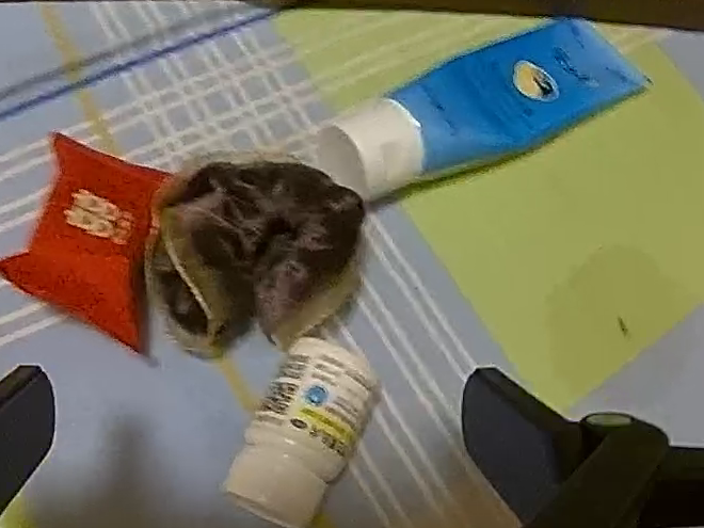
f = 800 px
To move the red sachet at pixel (89, 239) farther from the frame's centre, would a right or left pan of the camera help?
right
Sweeping across the picture rightward, which of the small white pill bottle at pixel (307, 433) or the red sachet at pixel (89, 239) gets touched first?
the red sachet
